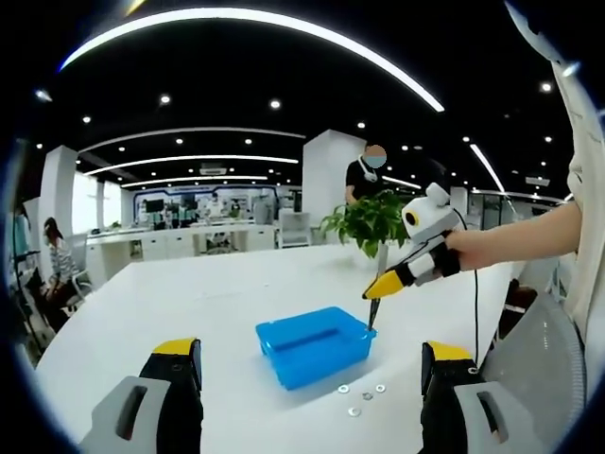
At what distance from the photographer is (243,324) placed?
39.5cm

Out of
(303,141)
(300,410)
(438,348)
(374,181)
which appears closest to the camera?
(438,348)

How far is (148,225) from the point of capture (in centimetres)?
401.0

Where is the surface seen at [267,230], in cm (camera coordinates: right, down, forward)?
(-69.3, -24.3, 289.2)

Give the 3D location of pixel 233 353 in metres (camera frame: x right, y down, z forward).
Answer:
(-0.142, 0.188, 0.297)

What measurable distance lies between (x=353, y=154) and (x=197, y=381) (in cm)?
388.4

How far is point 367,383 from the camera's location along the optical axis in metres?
0.238

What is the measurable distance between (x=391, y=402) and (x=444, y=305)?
0.375 meters

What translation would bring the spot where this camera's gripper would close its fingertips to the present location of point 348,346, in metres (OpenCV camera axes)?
(0.047, 0.088, 0.149)

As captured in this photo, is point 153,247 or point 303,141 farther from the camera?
point 303,141

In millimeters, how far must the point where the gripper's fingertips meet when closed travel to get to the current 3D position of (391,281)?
151

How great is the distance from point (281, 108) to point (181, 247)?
2624 mm

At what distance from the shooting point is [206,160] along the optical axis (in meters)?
4.636

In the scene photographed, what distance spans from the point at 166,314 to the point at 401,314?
0.589 meters

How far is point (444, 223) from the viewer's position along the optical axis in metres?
0.235

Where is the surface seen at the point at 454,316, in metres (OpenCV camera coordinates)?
(0.358, 0.177, 0.395)

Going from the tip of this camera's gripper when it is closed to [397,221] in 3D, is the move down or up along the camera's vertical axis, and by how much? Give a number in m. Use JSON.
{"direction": "up", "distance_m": 0.156}

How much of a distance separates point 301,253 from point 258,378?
0.891m

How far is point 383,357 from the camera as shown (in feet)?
0.961

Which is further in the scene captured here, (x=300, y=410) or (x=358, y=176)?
(x=358, y=176)

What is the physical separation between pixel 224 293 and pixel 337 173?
3212 millimetres

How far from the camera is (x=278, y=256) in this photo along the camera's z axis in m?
1.053

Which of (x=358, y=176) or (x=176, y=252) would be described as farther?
(x=176, y=252)

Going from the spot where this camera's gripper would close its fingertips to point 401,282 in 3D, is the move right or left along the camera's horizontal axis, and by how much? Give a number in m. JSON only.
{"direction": "right", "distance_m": 0.106}

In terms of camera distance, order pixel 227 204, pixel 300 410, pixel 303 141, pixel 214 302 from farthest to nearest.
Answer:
pixel 227 204
pixel 303 141
pixel 214 302
pixel 300 410

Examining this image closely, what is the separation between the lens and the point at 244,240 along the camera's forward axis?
2.982m

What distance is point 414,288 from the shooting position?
0.603 meters
